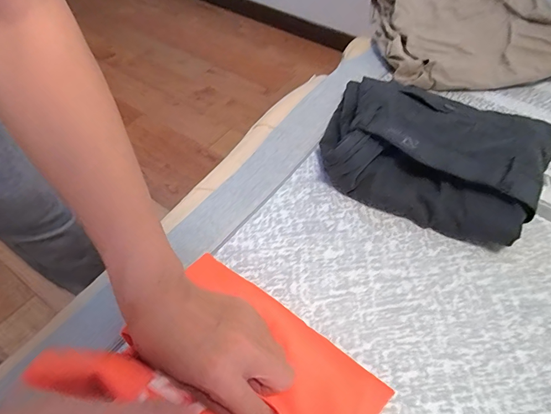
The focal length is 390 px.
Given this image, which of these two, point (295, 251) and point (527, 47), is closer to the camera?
point (295, 251)

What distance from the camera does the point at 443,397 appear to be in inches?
12.73

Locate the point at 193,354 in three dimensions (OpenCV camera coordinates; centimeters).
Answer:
(-5.6, 10.2, 27.0)

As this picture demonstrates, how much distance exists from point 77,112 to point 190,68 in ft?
4.617

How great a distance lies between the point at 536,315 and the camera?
35.9 centimetres

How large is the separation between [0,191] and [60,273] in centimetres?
23.4

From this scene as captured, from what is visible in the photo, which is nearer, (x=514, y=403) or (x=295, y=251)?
(x=514, y=403)

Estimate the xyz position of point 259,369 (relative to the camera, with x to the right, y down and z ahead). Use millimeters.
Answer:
(-12, 118, 283)

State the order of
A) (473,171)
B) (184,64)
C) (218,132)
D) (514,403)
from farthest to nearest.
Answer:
(184,64) → (218,132) → (473,171) → (514,403)

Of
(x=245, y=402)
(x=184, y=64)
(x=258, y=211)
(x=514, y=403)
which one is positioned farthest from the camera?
(x=184, y=64)

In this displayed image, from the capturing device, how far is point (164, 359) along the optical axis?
27.2 cm

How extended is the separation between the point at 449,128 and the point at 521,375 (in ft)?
0.842

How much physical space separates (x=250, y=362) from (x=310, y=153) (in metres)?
0.287

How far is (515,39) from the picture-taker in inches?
22.18

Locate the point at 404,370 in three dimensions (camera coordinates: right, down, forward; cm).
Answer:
(11.4, 14.4, 33.9)

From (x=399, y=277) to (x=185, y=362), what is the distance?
0.751 ft

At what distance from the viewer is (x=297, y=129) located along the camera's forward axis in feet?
1.666

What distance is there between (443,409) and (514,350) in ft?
0.290

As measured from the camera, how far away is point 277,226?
1.435 feet

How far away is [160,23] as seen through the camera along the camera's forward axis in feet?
6.209

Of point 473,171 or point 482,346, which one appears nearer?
point 482,346

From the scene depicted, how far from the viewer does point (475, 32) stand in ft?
1.902

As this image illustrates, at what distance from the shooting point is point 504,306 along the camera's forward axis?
1.204 ft
